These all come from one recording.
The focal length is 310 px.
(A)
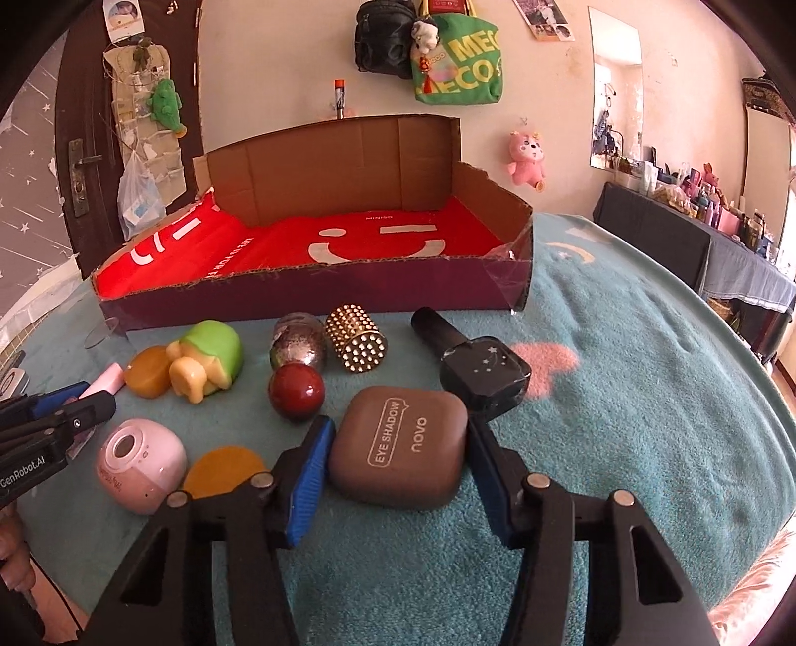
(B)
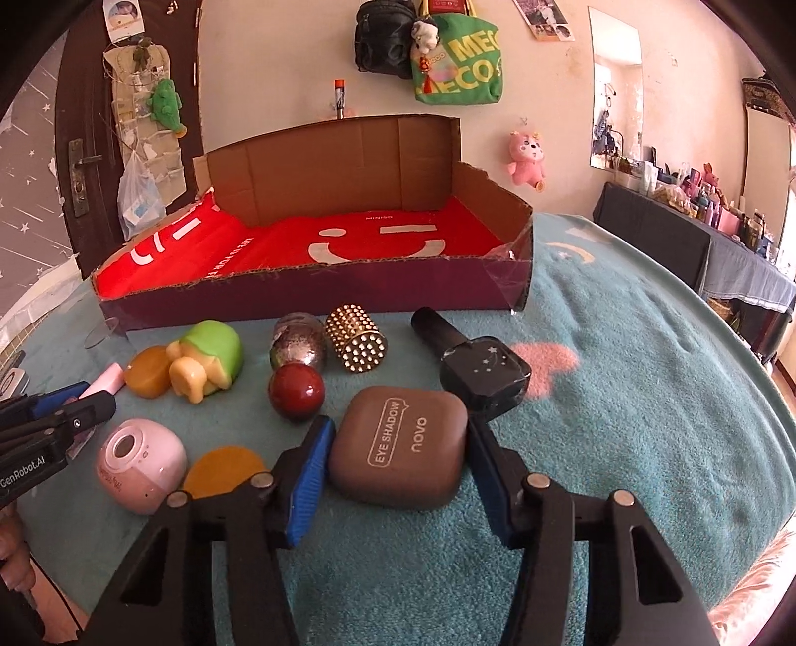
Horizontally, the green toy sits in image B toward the left.
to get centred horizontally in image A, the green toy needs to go right.
